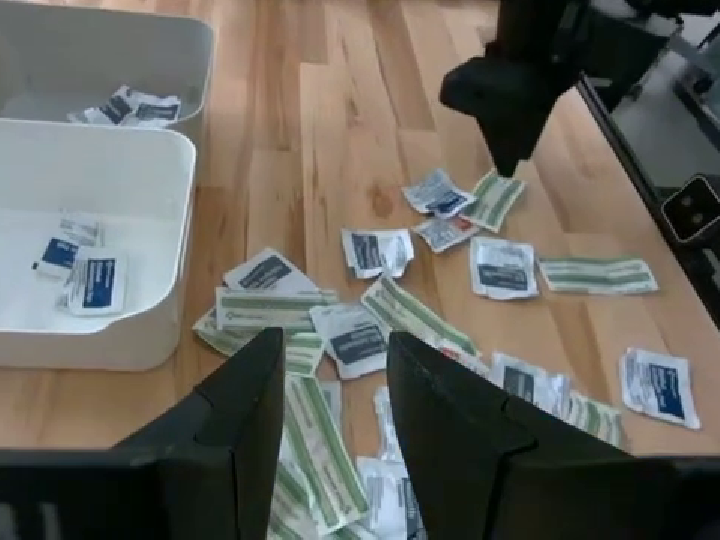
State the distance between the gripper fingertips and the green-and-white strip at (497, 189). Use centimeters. Close to 36.5 cm.
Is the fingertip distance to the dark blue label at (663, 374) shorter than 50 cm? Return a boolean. true
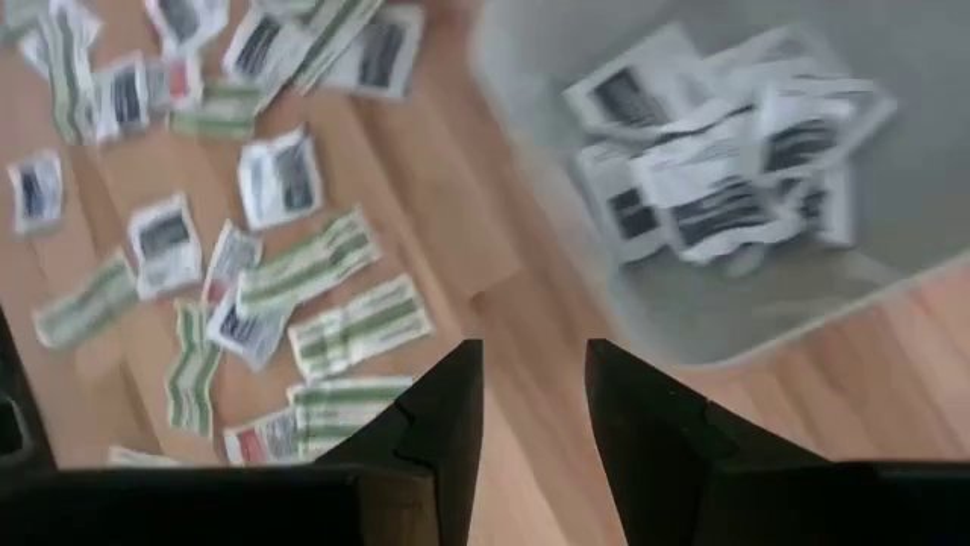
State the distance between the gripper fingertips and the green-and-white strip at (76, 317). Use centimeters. Close to 36.6 cm.
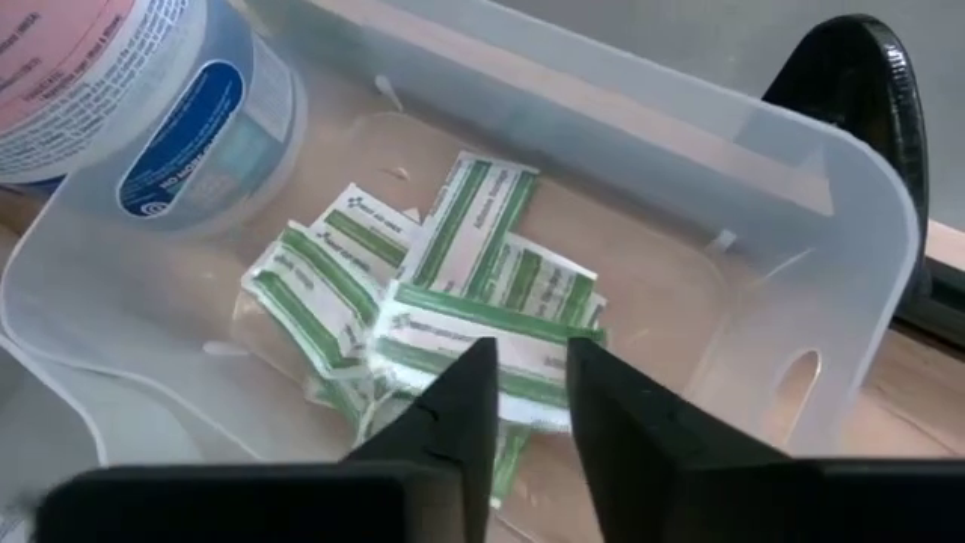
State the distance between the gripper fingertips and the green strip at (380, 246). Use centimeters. Close to 10.0 cm.
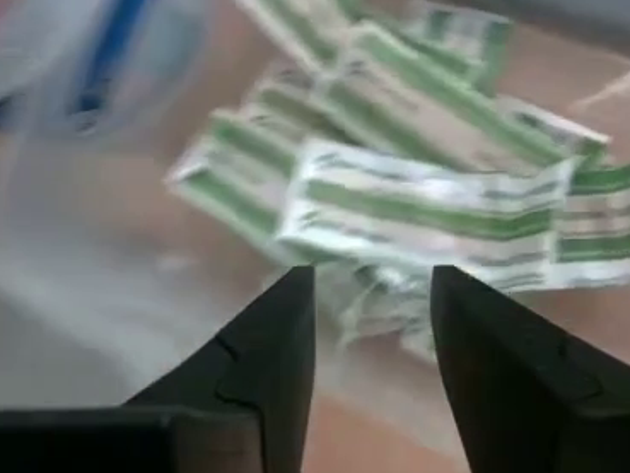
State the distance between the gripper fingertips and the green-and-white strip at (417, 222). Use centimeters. Close to 5.8 cm.
